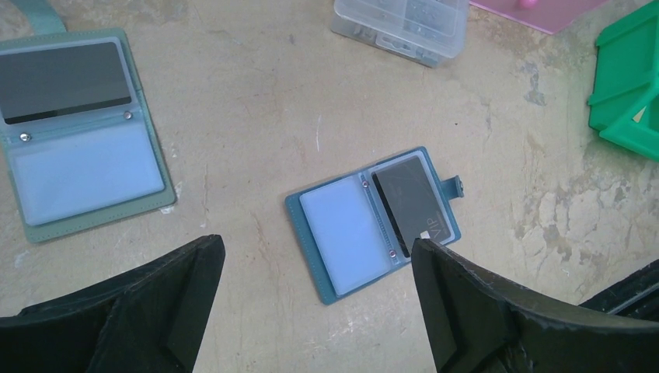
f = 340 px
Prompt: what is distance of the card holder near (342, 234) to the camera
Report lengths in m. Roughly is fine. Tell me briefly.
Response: The card holder near (342, 234) sits 0.31 m from the camera.

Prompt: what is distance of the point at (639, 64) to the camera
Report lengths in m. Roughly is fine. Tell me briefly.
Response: The point at (639, 64) sits 0.38 m from the camera.

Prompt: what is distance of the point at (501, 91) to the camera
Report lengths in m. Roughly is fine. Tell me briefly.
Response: The point at (501, 91) sits 0.40 m from the camera.

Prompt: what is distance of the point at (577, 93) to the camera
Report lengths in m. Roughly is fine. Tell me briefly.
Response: The point at (577, 93) sits 0.43 m from the camera.

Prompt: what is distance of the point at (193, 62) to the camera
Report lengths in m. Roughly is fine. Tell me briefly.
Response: The point at (193, 62) sits 0.30 m from the camera.

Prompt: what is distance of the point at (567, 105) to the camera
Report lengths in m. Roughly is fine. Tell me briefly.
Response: The point at (567, 105) sits 0.42 m from the camera.

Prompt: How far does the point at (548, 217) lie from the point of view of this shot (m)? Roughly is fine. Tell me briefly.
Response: From the viewpoint of this photo, the point at (548, 217) is 0.39 m away.

